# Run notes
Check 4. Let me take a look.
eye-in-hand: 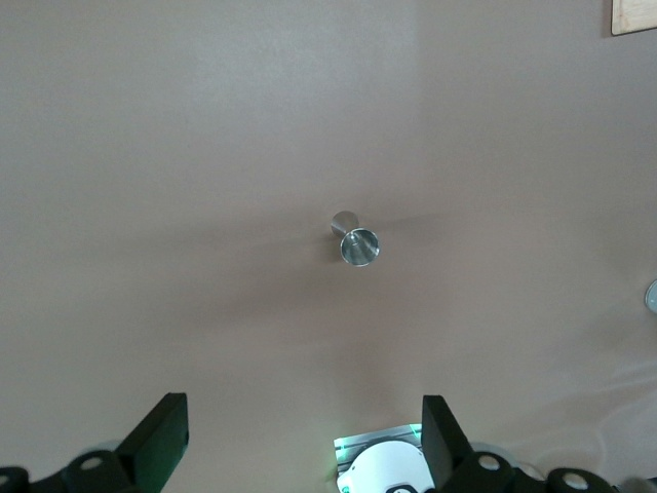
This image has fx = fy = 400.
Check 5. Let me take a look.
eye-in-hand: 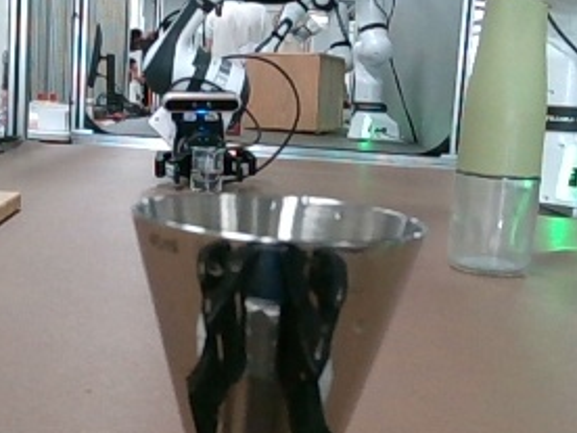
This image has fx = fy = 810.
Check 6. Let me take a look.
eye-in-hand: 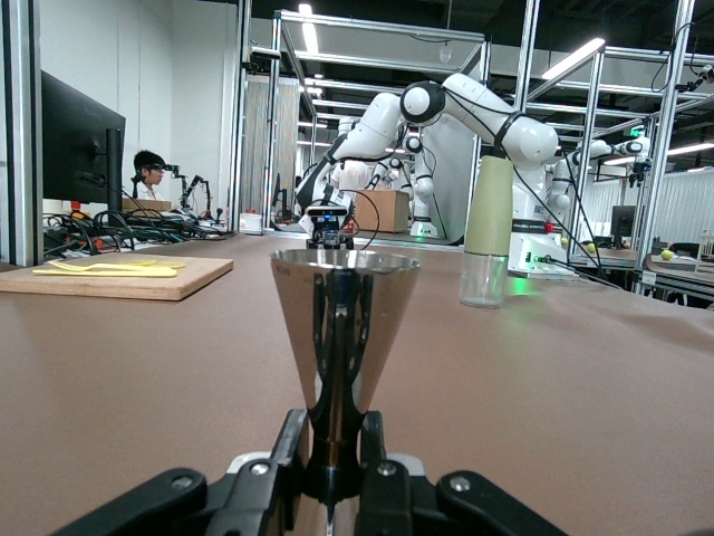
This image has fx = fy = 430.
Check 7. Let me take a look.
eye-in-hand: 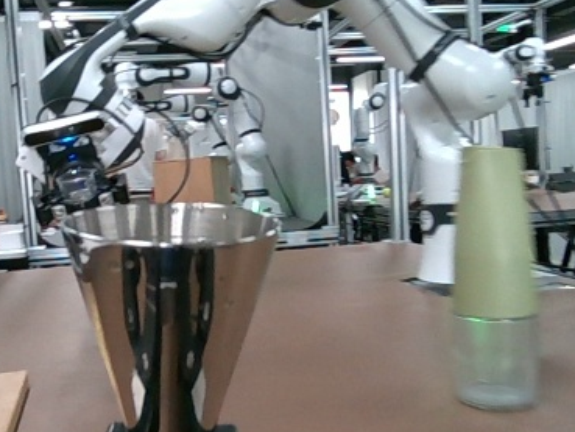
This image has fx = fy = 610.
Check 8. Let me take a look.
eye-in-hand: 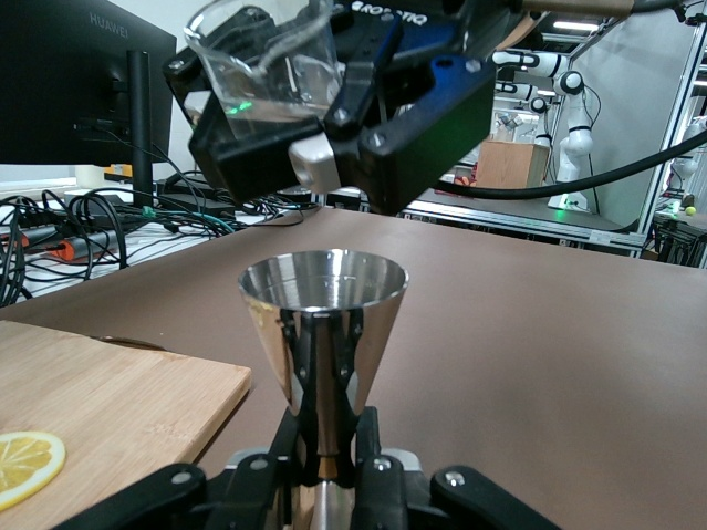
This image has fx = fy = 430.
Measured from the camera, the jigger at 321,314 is 9.8 cm away.
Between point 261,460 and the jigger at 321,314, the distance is 5.1 cm.
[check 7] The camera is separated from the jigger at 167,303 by 11.2 cm.
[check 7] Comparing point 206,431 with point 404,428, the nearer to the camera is point 206,431.
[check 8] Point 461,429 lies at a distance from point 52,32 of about 90.2 cm.
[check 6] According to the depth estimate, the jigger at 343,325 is 11.4 cm from the camera.
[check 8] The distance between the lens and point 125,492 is 10.4 cm.
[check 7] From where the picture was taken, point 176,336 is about 11.3 cm away.
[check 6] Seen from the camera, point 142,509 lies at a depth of 9.9 cm.
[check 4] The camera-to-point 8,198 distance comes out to 51.2 cm.
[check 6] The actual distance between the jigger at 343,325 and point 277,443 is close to 5.1 cm.
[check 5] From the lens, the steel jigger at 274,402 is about 11.0 cm away.
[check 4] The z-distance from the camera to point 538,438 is 77.7 cm.
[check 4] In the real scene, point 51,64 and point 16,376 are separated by 44.7 cm, point to point.
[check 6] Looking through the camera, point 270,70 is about 209.5 cm away.
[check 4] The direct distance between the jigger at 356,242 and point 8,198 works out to 45.4 cm.
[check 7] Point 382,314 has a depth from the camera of 94.4 cm.
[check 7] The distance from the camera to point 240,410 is 56.8 cm.
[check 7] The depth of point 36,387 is 64.4 cm.
